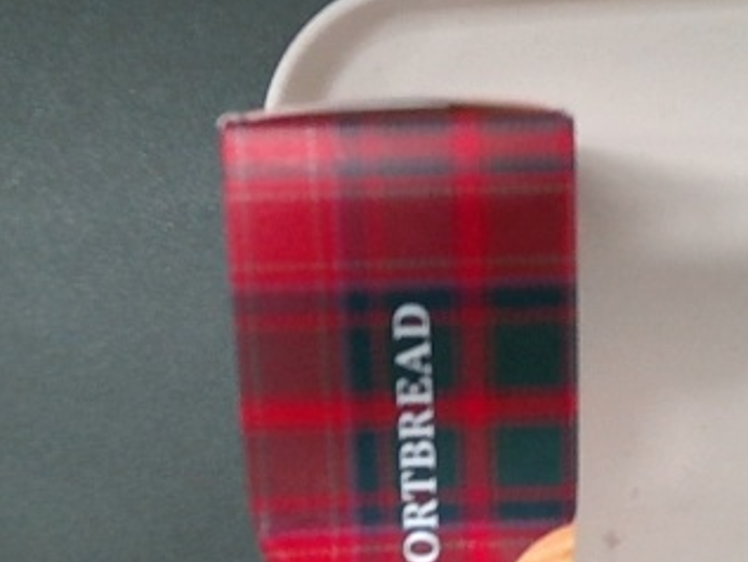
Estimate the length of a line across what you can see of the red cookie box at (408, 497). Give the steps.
True size: about 3.8 cm
Opposite edges: (250, 503), (573, 491)
Apparent size = sqrt((573 - 250)^2 + (503 - 491)^2) = 323 px
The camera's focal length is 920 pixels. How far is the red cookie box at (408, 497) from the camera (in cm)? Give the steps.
Distance = focal length * true size / apparent size = 920 * 3.8 / 323 = 10.8 cm
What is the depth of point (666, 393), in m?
0.212
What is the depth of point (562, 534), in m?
0.112
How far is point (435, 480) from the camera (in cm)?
10.9
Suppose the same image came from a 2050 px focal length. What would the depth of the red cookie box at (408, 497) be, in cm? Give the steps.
Distance = focal length * true size / apparent size = 2050 * 3.8 / 323 = 24.1 cm
